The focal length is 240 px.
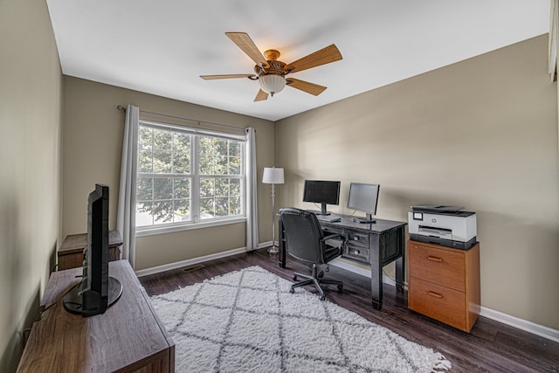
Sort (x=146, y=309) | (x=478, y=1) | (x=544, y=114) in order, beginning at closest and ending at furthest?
(x=146, y=309), (x=478, y=1), (x=544, y=114)

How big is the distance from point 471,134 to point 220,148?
3.28 meters

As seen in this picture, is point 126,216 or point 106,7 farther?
point 126,216

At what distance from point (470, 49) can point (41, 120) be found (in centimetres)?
336

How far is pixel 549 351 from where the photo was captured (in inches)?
70.1

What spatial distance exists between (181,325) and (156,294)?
29.0 inches

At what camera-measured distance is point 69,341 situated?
0.88 meters

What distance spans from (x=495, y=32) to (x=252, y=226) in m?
3.67

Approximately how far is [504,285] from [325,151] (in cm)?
249

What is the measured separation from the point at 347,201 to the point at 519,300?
6.23ft

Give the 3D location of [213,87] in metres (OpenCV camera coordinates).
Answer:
(-0.83, -1.24, 3.01)

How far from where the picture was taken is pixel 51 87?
184cm

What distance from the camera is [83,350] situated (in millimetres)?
834

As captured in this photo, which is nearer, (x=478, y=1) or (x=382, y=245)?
(x=478, y=1)

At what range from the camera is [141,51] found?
2.20m

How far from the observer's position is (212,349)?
179 centimetres

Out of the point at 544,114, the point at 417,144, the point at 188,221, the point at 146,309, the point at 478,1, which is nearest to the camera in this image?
the point at 146,309

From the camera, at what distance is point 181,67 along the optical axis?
8.20 feet

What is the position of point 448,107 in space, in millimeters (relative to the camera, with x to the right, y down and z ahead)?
(1733, -806, 2467)

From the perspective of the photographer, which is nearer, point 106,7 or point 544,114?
point 106,7

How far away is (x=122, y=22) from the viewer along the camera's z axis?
179cm

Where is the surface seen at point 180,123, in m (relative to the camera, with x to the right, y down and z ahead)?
(-1.44, -0.91, 3.49)

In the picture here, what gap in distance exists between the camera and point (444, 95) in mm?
2492
